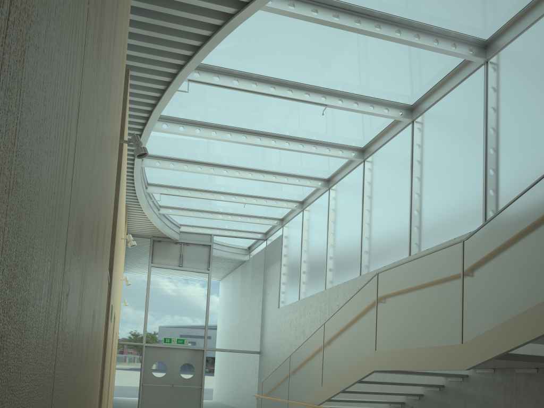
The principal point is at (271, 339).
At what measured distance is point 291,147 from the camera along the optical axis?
9.13 meters

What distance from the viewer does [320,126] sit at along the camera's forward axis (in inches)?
340

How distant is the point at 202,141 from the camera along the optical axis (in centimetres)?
921

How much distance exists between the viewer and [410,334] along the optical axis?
16.5ft

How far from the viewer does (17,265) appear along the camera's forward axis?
55 centimetres

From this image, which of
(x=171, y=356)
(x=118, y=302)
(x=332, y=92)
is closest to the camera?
(x=332, y=92)

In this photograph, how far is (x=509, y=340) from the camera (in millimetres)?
3707

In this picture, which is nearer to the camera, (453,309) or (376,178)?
(453,309)

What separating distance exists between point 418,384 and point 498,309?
285 centimetres

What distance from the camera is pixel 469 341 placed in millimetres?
4125

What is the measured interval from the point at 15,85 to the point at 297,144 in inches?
373

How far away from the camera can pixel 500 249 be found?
389cm

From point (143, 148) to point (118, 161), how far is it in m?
0.56

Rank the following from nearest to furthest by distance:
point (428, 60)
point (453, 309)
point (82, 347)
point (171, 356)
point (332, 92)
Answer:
point (82, 347) → point (453, 309) → point (428, 60) → point (332, 92) → point (171, 356)

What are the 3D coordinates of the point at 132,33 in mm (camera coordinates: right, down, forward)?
(-1703, -3735, 5510)

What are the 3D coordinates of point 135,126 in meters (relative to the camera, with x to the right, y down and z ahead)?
(-2.30, -3.60, 7.63)

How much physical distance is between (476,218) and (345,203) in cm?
439

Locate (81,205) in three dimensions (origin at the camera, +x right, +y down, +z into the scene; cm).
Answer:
(-50, -35, 117)

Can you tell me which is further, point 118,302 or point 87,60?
point 118,302

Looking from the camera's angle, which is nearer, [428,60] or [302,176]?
[428,60]

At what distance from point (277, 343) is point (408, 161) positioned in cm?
722

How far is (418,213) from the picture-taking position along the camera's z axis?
7681 mm

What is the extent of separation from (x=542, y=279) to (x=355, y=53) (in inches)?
192
